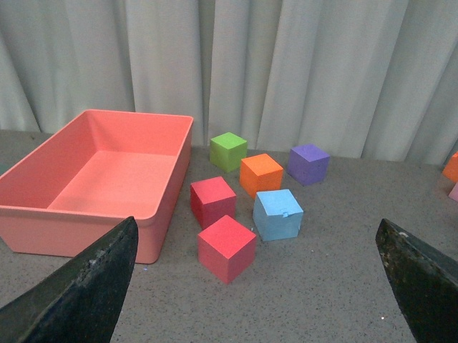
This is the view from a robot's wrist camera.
from the fingertips, is the block @ column 226, row 244 under 200 mm away -> no
